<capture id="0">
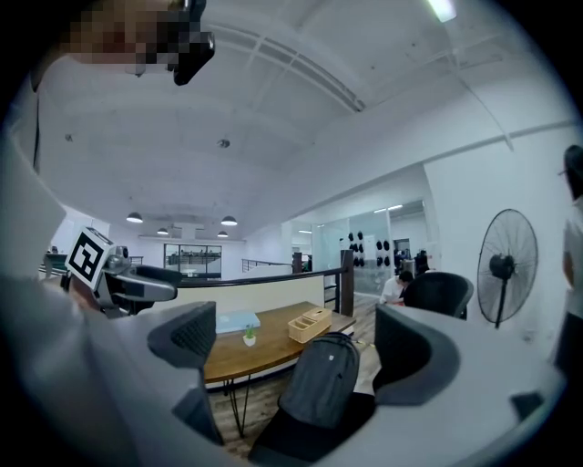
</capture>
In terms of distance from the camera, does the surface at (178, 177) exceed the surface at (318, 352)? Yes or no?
yes
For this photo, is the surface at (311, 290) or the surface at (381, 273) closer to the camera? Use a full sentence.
Of the two, the surface at (311, 290) and the surface at (381, 273), the one nearest the camera is the surface at (311, 290).
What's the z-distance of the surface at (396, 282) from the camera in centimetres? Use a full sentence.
Judging by eye, the surface at (396, 282) is 181 centimeters from the camera.
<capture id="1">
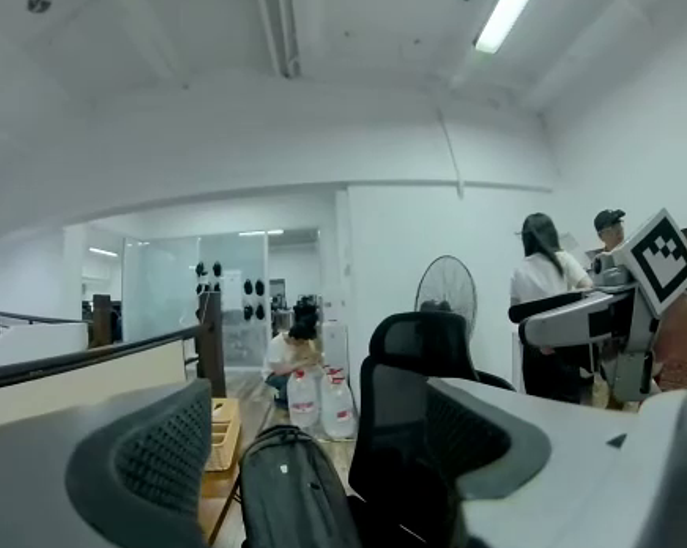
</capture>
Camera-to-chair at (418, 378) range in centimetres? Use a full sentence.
The chair at (418, 378) appears at a camera distance of 63 centimeters.
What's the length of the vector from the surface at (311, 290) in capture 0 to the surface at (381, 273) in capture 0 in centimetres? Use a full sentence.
The straight-line distance between the surface at (311, 290) in capture 0 and the surface at (381, 273) in capture 0 is 279 centimeters.
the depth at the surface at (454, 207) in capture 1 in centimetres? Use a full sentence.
From where the picture was taken, the surface at (454, 207) in capture 1 is about 203 centimeters away.
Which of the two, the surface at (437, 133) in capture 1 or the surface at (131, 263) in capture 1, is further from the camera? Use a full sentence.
Of the surface at (437, 133) in capture 1 and the surface at (131, 263) in capture 1, the more distant from the viewpoint is the surface at (131, 263) in capture 1.
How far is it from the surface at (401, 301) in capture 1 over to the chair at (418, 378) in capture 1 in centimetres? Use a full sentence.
The chair at (418, 378) in capture 1 lies at a distance from the surface at (401, 301) in capture 1 of about 132 centimeters.
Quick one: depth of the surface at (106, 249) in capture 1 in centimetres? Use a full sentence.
Looking through the camera, the surface at (106, 249) in capture 1 is about 311 centimeters away.
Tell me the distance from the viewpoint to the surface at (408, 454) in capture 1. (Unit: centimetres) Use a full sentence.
Measured from the camera, the surface at (408, 454) in capture 1 is 58 centimeters away.
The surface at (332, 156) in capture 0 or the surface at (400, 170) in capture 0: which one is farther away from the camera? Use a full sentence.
Of the surface at (332, 156) in capture 0 and the surface at (400, 170) in capture 0, the one farther from the camera is the surface at (332, 156) in capture 0.
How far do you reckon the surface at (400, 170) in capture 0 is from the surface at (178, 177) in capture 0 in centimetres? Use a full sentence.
The vector from the surface at (400, 170) in capture 0 to the surface at (178, 177) in capture 0 has a length of 526 centimeters.
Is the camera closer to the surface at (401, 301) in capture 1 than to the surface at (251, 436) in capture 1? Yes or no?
no
